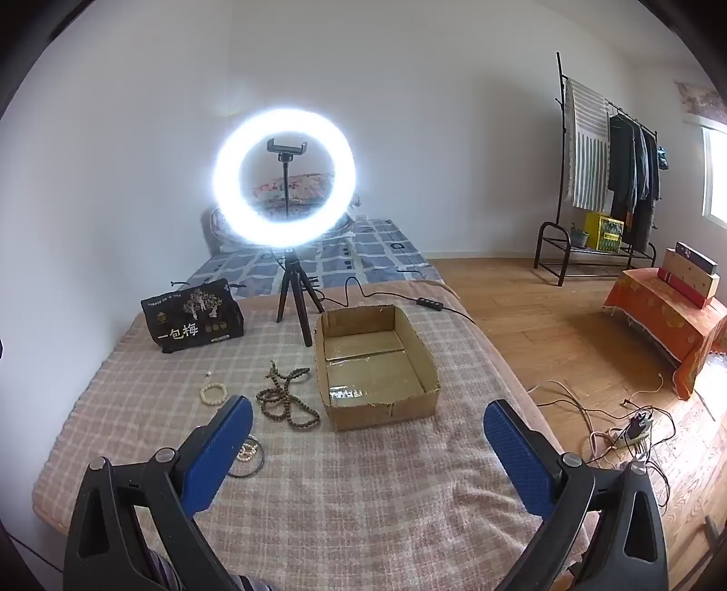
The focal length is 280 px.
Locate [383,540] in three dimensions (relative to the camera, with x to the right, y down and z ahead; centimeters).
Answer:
(2.1, 25.6, 24.3)

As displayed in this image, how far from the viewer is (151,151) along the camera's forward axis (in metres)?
0.668

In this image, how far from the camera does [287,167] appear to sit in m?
0.439

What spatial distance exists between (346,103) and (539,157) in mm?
1464

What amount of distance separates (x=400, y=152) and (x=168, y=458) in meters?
1.887

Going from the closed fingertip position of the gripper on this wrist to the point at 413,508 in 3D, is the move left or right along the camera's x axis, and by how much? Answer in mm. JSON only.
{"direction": "right", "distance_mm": 57}

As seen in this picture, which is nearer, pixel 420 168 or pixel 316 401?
pixel 316 401

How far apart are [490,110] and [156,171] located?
6.568ft

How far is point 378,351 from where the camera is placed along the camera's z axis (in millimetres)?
540

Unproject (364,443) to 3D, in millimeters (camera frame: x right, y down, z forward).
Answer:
(-2, 181, 371)

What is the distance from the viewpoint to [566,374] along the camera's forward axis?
874mm

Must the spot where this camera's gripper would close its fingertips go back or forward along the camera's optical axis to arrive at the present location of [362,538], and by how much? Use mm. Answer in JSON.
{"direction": "forward", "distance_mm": 118}

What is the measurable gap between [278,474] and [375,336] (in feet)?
1.125

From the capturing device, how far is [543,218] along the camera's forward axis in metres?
1.833

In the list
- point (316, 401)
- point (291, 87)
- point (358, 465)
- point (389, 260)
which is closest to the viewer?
point (358, 465)

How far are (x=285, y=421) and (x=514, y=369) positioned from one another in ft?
2.864

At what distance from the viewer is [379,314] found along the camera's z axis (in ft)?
1.927

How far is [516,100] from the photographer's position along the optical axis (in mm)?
1349

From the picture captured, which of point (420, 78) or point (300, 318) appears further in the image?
point (420, 78)

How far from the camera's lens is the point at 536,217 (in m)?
1.833

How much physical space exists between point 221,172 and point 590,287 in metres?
2.177

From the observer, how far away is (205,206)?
118.6 centimetres

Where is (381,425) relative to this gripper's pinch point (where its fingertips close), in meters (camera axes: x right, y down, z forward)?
(0.023, 0.127, 0.266)

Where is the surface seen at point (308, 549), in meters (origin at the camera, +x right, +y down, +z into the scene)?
(-0.065, 0.269, 0.233)

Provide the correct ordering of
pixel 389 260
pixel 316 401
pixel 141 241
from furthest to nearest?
pixel 389 260 > pixel 141 241 > pixel 316 401

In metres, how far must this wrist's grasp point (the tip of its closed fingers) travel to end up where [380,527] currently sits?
0.248
